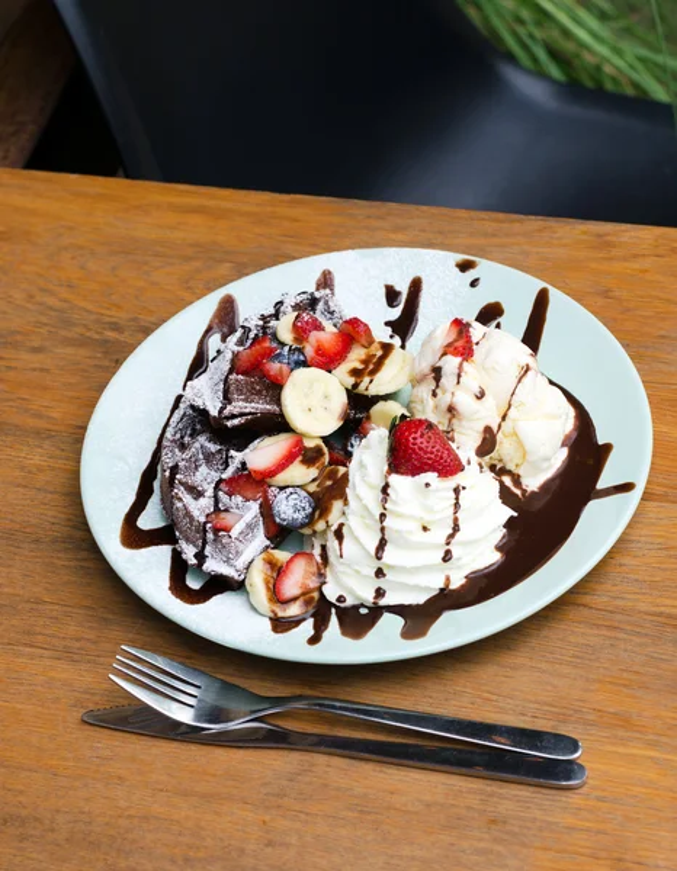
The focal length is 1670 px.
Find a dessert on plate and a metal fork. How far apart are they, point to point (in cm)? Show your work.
Dessert on plate: pixel (372, 466), depth ≈ 74.4 cm
Metal fork: pixel (249, 706), depth ≈ 69.1 cm
Offset in the image plane ≈ 11.1 cm
Depth offset = 74.4 - 69.1 = 5.3 cm
Straight-line distance = √(offset in the image plane² + depth offset²) = √(11.1² + 5.3²) = 12.3 cm
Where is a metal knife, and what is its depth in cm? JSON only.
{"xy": [349, 749], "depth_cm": 67.2}
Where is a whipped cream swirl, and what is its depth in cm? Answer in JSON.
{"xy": [410, 530], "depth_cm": 72.4}
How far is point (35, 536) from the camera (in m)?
0.792
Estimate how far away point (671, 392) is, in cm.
81.7
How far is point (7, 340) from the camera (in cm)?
91.4
